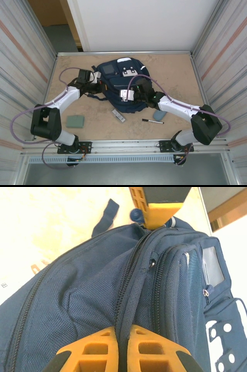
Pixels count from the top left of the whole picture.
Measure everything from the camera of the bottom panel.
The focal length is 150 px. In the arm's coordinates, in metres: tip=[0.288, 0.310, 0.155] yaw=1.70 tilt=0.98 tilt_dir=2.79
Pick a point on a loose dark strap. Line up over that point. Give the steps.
Loose dark strap: at (106, 211)
Spot straight below the gripper: (65, 334)
Error right in the image ≈ 0.046 m
Error up in the image ≈ 0.232 m
Image right, in the arm's axes = (cos(yaw), sin(yaw)) = (cos(1.70), sin(1.70)) = (-0.129, 0.992)
Image up, in the arm's axes = (-sin(yaw), cos(yaw)) = (-0.992, -0.129)
Move = error right · image right + error up · image up = 0.046 · (-0.129, 0.992) + 0.232 · (-0.992, -0.129) = (-0.236, 0.016) m
Goal = tip + move = (0.288, 0.310) + (-0.236, 0.016) = (0.052, 0.326) m
Length of the move = √((-0.236)² + 0.016²) = 0.237 m
Lined up to begin with (within 0.02 m)? 0.237 ≥ 0.02, so no
